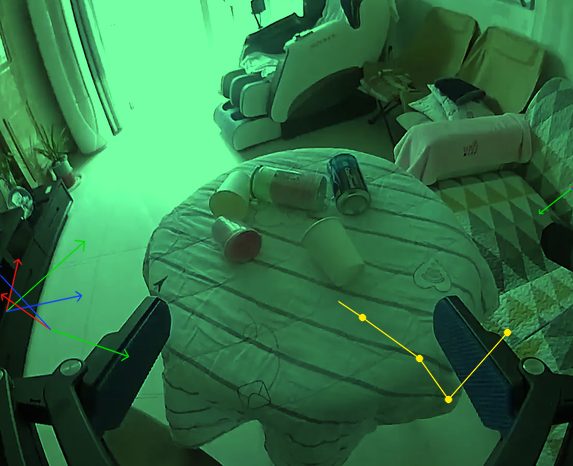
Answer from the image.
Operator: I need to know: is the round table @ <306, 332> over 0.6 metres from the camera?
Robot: nope
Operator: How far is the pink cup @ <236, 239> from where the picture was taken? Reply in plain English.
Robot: In this image, the depth of the pink cup @ <236, 239> is roughly 0.50 metres.
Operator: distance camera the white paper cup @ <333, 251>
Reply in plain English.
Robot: From the viewpoint of this photo, the white paper cup @ <333, 251> is 0.46 metres away.
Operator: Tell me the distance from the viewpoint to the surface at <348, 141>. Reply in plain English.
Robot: In this image, the depth of the surface at <348, 141> is roughly 2.04 metres.
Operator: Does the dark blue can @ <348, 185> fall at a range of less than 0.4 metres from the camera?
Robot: nope
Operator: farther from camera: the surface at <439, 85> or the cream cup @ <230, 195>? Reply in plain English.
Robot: Of the surface at <439, 85> and the cream cup @ <230, 195>, the one sitting further away is the surface at <439, 85>.
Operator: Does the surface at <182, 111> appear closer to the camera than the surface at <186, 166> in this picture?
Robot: nope
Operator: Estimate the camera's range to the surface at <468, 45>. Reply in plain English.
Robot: The surface at <468, 45> lies at roughly 1.41 metres from the camera.
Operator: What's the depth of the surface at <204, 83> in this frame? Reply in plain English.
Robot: The surface at <204, 83> has a depth from the camera of 2.83 metres.
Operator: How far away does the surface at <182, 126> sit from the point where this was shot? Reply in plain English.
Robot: From the lens, the surface at <182, 126> is about 2.46 metres away.
